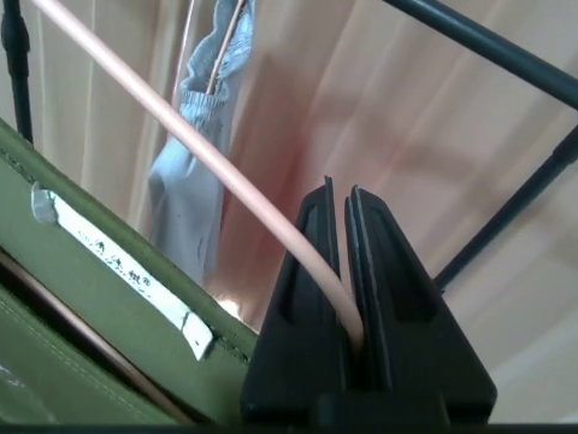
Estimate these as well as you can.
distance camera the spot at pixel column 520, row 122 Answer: 540mm.
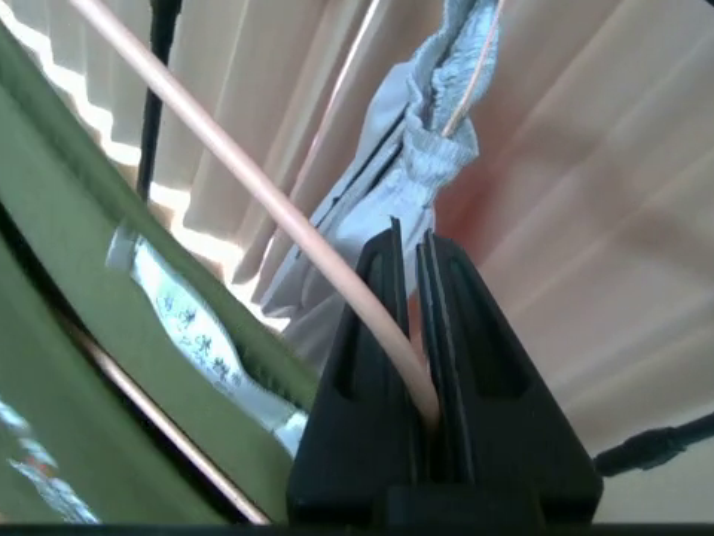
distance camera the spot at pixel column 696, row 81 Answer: 443mm.
